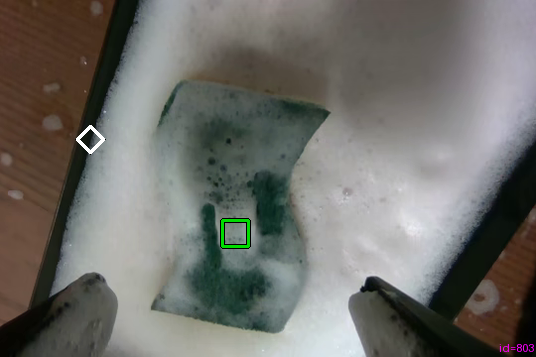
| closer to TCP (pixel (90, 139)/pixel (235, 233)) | pixel (235, 233) |
